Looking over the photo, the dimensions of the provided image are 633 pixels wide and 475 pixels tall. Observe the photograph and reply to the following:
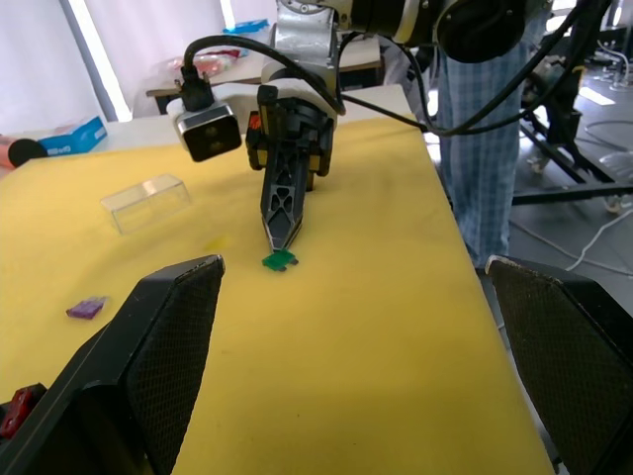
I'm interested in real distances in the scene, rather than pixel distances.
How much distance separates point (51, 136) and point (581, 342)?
2.314ft

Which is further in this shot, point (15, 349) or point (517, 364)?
point (15, 349)

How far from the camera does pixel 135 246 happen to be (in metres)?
0.30

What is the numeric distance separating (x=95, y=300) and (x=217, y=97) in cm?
16.4

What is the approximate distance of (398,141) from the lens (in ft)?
1.33

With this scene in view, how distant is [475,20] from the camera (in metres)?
0.27

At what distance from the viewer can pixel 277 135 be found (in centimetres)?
27.8

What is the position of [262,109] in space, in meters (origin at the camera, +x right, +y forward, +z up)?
(-0.036, 0.262, 0.083)

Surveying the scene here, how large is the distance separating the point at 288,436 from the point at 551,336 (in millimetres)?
113

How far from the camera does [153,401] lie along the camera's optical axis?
6.3 cm

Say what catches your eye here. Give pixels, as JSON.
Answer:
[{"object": "clear cover", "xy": [145, 202]}]

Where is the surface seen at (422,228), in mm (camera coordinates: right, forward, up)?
(72, 266, 4)

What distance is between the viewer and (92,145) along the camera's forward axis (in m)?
0.64

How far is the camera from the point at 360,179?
0.34m

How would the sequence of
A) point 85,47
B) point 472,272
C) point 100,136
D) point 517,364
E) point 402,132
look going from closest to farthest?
1. point 517,364
2. point 472,272
3. point 402,132
4. point 100,136
5. point 85,47

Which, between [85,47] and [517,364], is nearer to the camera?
[517,364]

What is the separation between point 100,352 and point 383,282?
0.592 ft

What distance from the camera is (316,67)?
0.931 feet
